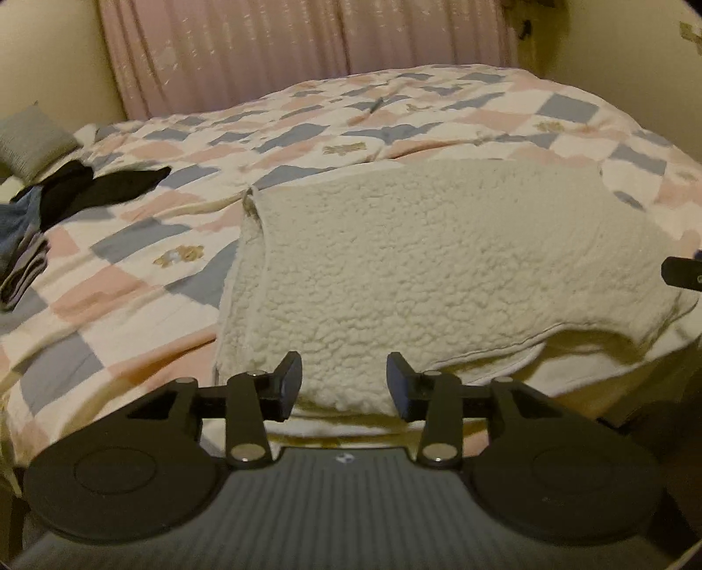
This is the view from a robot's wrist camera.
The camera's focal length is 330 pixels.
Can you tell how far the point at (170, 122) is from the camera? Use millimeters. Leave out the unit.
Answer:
1060
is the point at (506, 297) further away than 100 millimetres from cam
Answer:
Yes.
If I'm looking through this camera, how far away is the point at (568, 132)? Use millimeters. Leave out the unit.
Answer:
544
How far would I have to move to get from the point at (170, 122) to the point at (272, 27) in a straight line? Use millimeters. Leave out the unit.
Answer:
968
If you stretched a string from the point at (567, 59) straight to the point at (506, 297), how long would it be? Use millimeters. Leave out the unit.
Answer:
2350
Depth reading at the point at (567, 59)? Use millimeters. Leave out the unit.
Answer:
1423
